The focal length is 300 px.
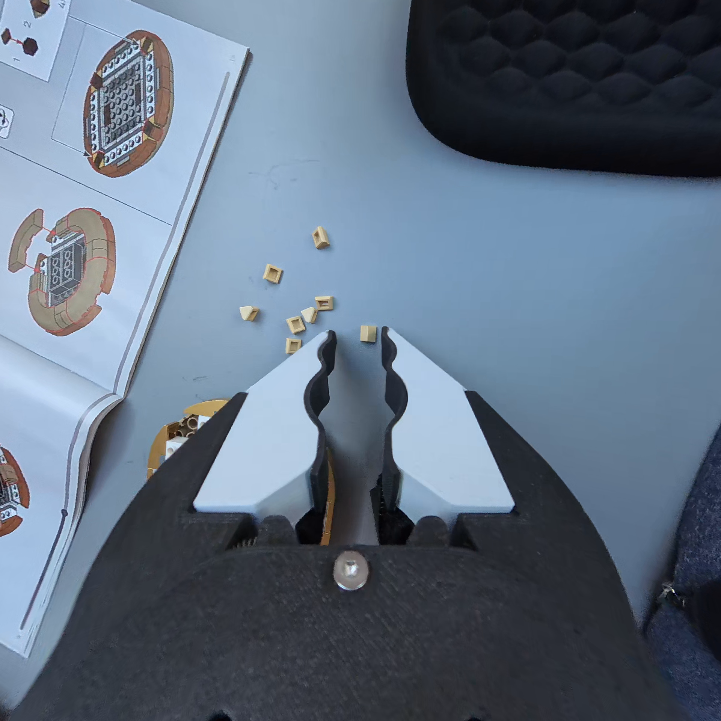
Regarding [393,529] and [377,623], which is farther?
[393,529]

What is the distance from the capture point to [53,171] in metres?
0.168

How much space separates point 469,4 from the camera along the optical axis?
0.404ft

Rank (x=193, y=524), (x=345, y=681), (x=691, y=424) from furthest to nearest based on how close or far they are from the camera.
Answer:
(x=691, y=424), (x=193, y=524), (x=345, y=681)

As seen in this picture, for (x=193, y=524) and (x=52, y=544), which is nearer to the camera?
(x=193, y=524)

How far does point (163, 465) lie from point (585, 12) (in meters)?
0.215

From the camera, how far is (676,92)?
0.116 metres

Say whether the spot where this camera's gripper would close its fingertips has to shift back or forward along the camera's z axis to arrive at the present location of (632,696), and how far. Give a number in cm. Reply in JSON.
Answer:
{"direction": "back", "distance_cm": 11.2}

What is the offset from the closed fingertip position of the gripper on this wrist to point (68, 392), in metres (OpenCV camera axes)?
(-0.161, 0.032, 0.014)

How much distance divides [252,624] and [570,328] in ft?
0.537

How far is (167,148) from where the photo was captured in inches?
6.30

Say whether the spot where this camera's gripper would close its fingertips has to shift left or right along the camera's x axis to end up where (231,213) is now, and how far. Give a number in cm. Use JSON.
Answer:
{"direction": "left", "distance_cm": 6.8}

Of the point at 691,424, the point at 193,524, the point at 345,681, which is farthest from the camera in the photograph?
the point at 691,424

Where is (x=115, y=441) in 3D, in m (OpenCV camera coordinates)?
(-0.144, 0.048, 0.178)

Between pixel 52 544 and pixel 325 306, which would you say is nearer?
pixel 325 306

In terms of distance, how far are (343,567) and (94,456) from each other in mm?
204

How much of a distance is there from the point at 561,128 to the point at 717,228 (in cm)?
8.5

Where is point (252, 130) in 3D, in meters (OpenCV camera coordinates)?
(-0.055, -0.118, 0.155)

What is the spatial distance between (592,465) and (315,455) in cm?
14.8

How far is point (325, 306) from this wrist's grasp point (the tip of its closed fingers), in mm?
22

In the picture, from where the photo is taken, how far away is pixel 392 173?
0.489ft

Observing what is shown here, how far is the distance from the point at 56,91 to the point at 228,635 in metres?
0.266

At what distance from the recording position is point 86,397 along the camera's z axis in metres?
0.167

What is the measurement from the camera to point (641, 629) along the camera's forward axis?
15.1 centimetres

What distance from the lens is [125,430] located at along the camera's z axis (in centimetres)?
17.7

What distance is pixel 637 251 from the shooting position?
139 millimetres

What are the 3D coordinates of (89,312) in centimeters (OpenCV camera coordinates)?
(-15.4, -2.7, 17.2)
